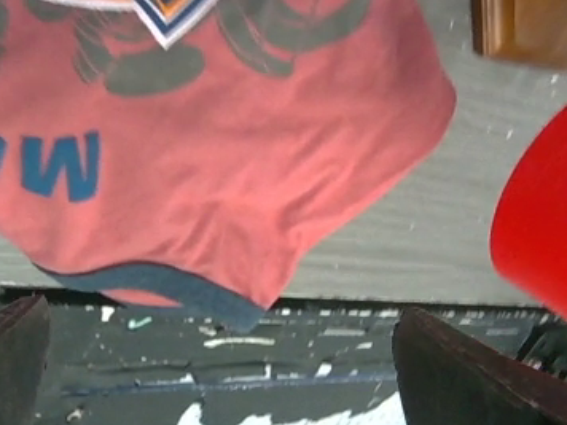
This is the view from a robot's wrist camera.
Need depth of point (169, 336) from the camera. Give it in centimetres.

about 35 centimetres

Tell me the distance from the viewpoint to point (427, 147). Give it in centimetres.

about 28 centimetres

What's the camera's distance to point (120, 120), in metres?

about 0.21 metres

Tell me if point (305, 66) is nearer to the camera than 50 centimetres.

yes

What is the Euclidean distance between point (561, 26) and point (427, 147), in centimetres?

about 11 centimetres

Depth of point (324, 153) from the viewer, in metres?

about 0.27 metres

